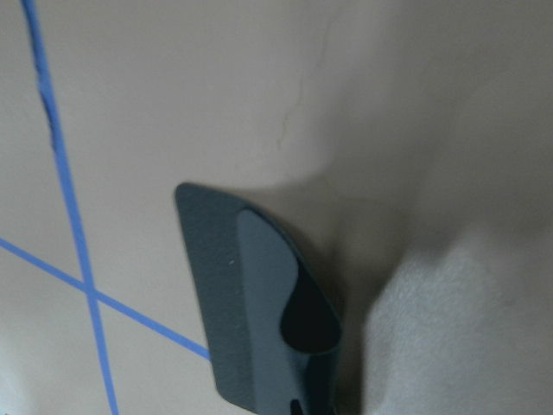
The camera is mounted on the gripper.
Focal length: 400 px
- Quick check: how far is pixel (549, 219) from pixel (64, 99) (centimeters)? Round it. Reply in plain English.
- distance from pixel (549, 219) to pixel (64, 99) is roughly 20 cm
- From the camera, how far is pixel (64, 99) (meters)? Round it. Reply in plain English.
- Along the camera's viewing axis, pixel (64, 99) is 0.18 m out.
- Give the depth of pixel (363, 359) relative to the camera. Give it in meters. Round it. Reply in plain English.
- Seen from the camera, pixel (363, 359) lies at a depth of 0.18 m.
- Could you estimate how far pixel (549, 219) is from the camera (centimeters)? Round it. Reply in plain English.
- The distance between the lens and pixel (549, 219) is 12 cm.
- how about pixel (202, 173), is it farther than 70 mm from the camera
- yes
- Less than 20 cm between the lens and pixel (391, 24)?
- yes
